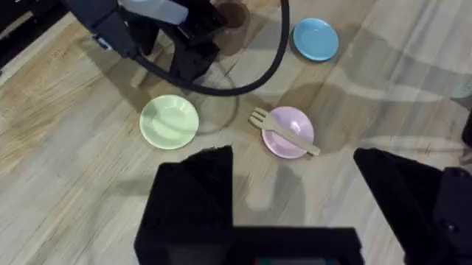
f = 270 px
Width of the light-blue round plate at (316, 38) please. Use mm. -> about 79 mm
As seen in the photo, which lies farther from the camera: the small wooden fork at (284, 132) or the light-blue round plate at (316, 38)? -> the light-blue round plate
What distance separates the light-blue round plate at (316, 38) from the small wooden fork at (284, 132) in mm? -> about 184 mm
